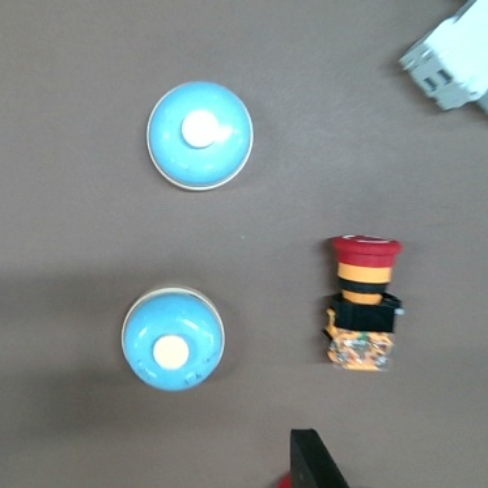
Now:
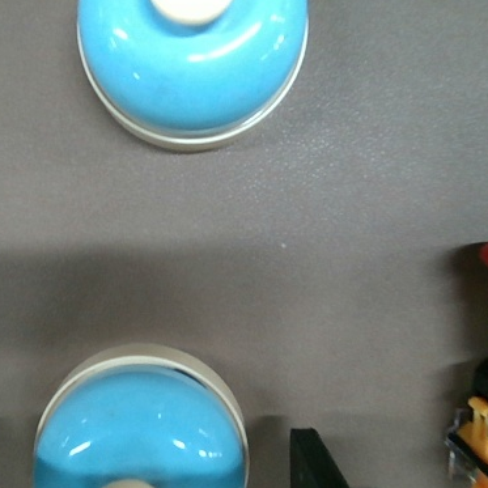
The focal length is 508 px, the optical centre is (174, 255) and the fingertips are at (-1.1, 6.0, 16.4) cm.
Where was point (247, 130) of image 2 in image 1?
[225, 182]
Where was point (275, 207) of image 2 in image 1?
[238, 218]
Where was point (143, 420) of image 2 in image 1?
[176, 314]
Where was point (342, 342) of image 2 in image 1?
[269, 284]
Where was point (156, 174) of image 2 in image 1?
[182, 201]
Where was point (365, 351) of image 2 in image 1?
[281, 288]
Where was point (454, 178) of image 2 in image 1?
[324, 206]
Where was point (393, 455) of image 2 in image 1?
[294, 341]
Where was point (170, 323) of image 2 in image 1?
[187, 274]
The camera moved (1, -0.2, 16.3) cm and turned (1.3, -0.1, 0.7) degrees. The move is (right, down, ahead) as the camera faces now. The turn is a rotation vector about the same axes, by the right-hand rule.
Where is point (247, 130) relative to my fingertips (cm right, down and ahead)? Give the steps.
Match in image 1: (225, 182)
Lens distortion: small
Without the rotation = (225, 182) rotated by (-1.3, 0.1, -0.7) degrees = (225, 193)
Disparity in y = 193 - 130 = 63 px
Pixels from centre = 193 - 255 = -62 px
Depth = (focal length * move down - pixels from centre * move ahead) / disparity = (508 * (-0.2) - (-62) * 16.3) / 63 = (-101.6 - (-1010.6)) / 63 = 909 / 63 = 14.4 cm
Right of the camera = (x - centre x) * depth / focal length = (247 - 174) * 14.4 / 508 = 2.1 cm
Down from the camera = (y - centre y) * depth / focal length = (130 - 255) * 14.4 / 508 = -3.5 cm
Offset = (right, down, depth) - fingertips = (2.1, -3.5, 14.4) - (-1.1, 6.0, 16.4) = (3.2, -9.5, -2.0) cm
Between the fingers? no
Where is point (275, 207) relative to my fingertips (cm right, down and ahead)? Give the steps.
Match in image 1: (238, 218)
Lens distortion: small
Without the rotation = (238, 218) rotated by (-1.3, 0.1, -0.7) degrees = (238, 229)
Disparity in x = 238 - 275 = -37 px
Pixels from centre = 238 - 174 = 64 px
Depth = (focal length * move right - pixels from centre * move ahead) / disparity = (508 * 1 - 64 * 16.3) / (-37) = (508 - 1043.2) / (-37) = -535.2 / (-37) = 14.5 cm
Right of the camera = (x - centre x) * depth / focal length = (275 - 174) * 14.5 / 508 = 2.9 cm
Down from the camera = (y - centre y) * depth / focal length = (207 - 255) * 14.5 / 508 = -1.4 cm
Offset = (right, down, depth) - fingertips = (2.9, -1.4, 14.5) - (-1.1, 6.0, 16.4) = (4.0, -7.4, -1.9) cm
Between the fingers? no
